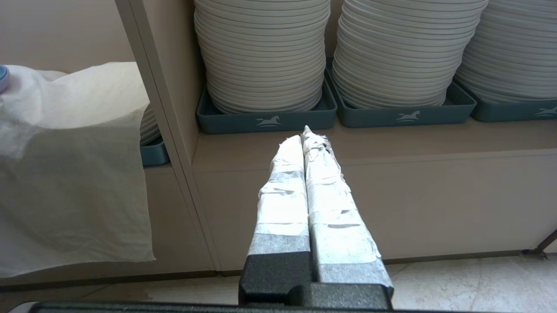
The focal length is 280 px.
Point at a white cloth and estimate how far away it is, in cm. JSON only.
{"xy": [74, 212], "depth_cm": 47.9}
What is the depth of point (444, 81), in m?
0.494
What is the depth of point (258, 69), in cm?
44.7
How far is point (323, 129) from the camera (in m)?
0.515
